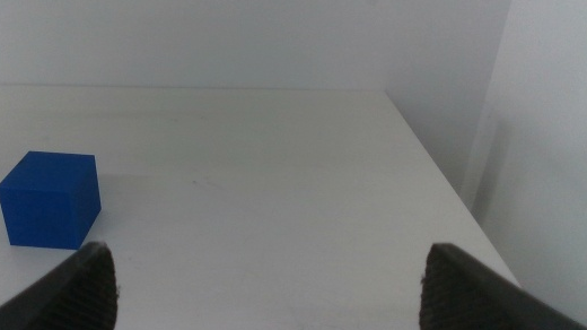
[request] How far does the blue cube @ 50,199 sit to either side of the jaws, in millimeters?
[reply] left: 139
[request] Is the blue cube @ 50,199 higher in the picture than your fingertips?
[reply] yes
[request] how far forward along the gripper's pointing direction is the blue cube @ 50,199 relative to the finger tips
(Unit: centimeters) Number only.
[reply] 21.4
